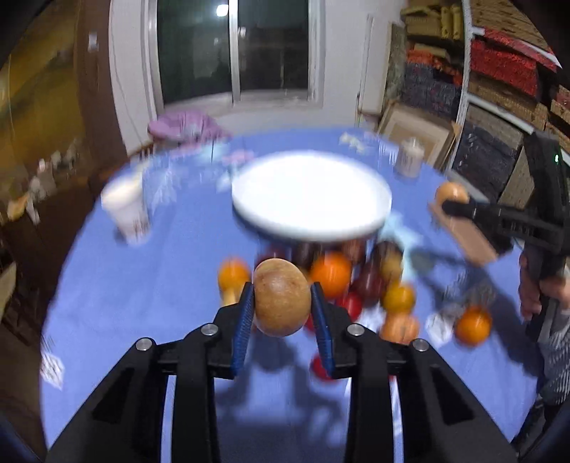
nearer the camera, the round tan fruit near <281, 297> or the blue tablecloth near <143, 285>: round tan fruit
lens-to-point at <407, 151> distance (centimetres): 40.3
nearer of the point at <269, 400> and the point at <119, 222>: point at <269, 400>
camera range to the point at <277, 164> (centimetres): 42.1
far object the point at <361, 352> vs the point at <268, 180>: point at <268, 180>
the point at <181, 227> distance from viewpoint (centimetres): 32.0
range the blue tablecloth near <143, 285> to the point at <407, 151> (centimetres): 54.6
